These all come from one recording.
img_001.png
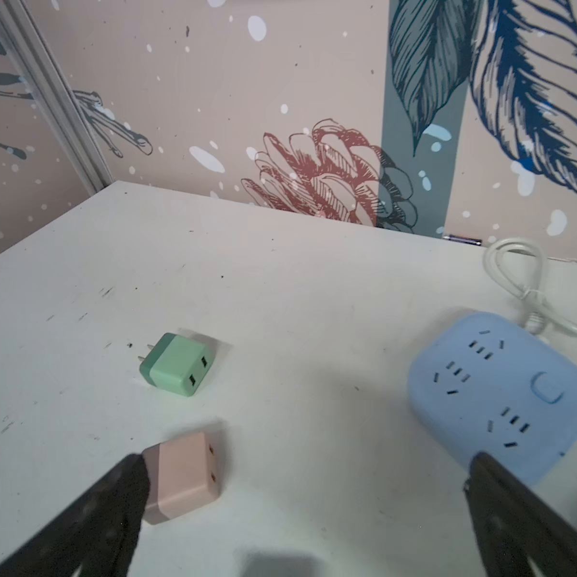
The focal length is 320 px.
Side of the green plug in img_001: left.
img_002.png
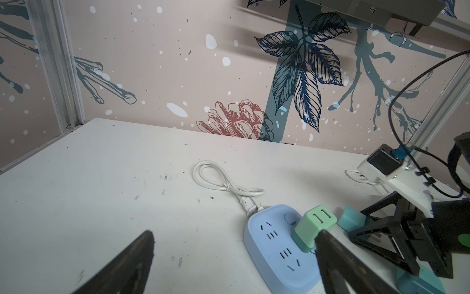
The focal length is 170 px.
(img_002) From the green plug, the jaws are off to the left as seen in the photo.
